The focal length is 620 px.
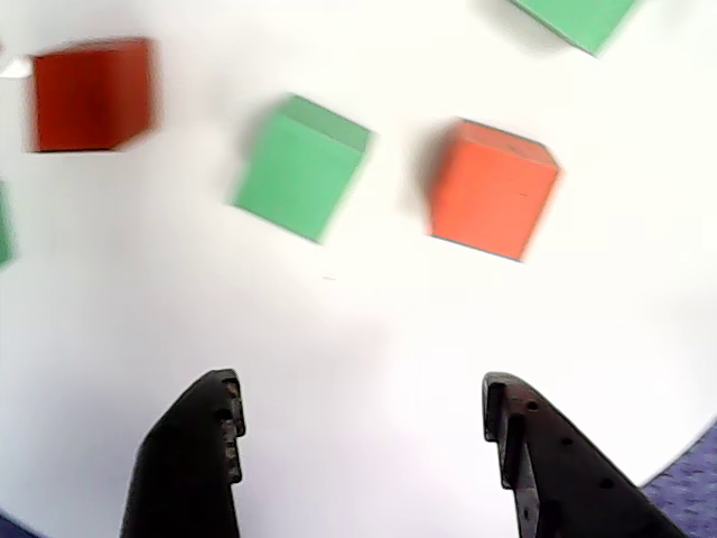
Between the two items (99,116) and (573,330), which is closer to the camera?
(99,116)

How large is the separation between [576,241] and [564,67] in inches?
1.61

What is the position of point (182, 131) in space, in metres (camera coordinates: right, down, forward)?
(-0.051, -0.031, 0.132)

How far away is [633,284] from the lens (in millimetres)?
143

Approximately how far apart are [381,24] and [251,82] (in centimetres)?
3.1

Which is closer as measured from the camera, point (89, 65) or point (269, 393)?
point (89, 65)

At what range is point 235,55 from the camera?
125 mm

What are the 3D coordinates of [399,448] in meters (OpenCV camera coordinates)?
(-0.001, 0.050, 0.161)

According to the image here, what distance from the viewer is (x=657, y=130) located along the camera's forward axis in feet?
0.425

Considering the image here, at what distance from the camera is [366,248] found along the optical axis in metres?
0.141

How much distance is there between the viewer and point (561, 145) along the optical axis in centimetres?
13.2

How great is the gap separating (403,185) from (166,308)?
0.069 meters

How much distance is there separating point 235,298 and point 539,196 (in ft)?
0.251

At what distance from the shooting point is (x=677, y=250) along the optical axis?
0.459 feet

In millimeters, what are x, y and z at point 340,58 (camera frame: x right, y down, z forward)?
(-14, -44, 125)

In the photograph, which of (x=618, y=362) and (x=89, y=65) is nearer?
(x=89, y=65)

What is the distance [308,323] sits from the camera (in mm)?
149

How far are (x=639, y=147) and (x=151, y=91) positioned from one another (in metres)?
0.113

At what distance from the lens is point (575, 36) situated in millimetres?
106

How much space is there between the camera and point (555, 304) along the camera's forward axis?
0.145 m
